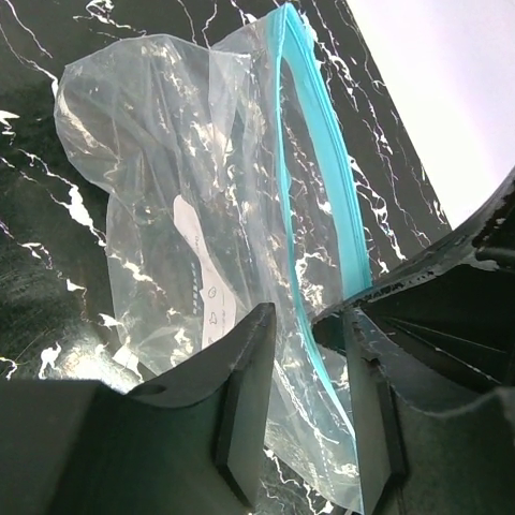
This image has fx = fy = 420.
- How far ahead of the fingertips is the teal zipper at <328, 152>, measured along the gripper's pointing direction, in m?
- approx. 0.037 m
